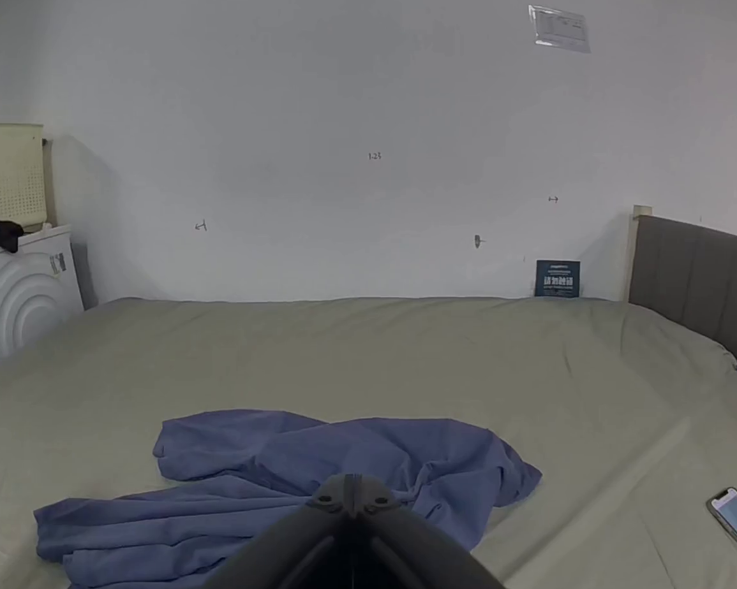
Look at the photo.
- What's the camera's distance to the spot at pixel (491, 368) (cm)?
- ~67 centimetres.
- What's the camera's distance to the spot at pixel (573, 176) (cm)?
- ~109 centimetres.
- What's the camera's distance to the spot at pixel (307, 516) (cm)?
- ~8 centimetres.
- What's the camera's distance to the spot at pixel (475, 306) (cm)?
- ~104 centimetres.
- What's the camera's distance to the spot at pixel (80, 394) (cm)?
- ~56 centimetres.
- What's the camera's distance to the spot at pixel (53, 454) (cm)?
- ~39 centimetres.
